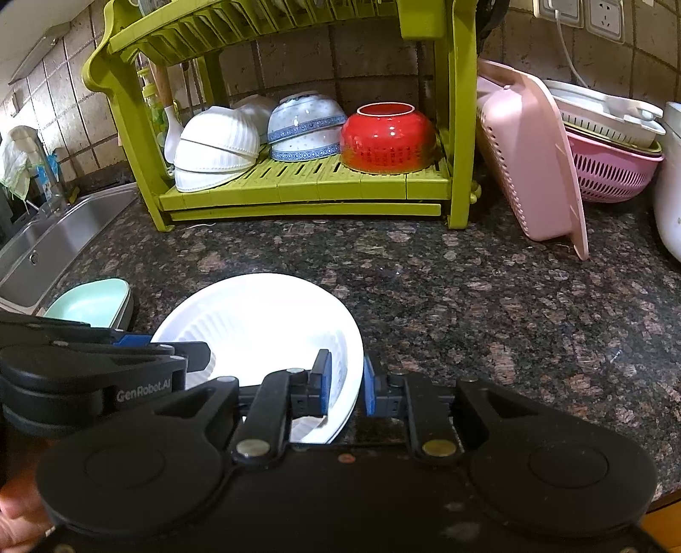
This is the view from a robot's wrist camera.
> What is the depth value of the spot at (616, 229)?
about 0.315 m
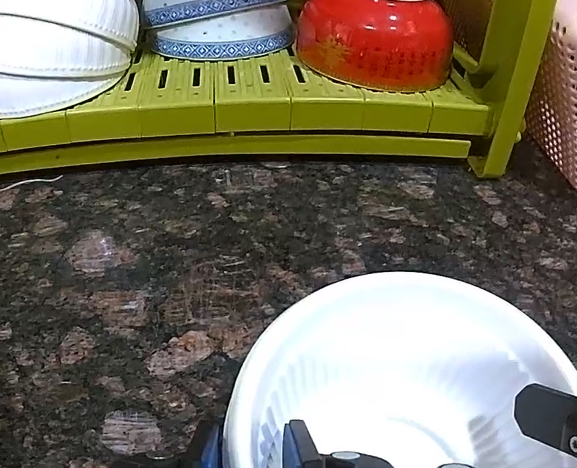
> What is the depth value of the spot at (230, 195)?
about 0.329 m
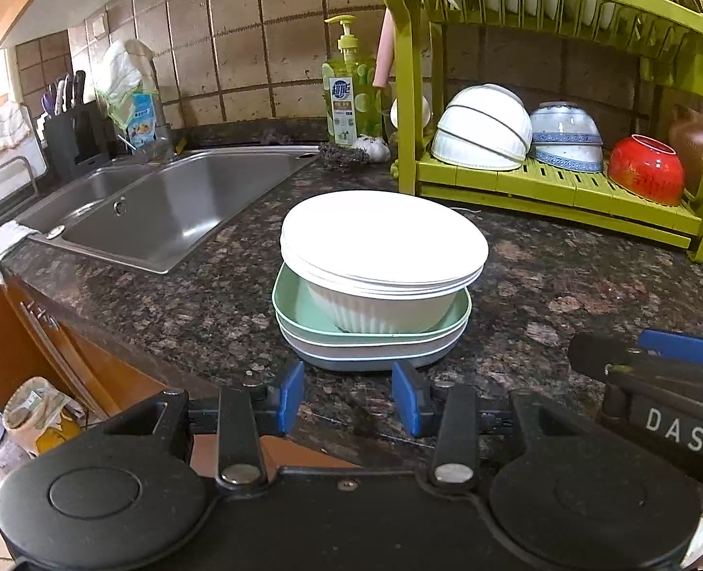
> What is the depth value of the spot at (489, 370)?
about 0.230 m
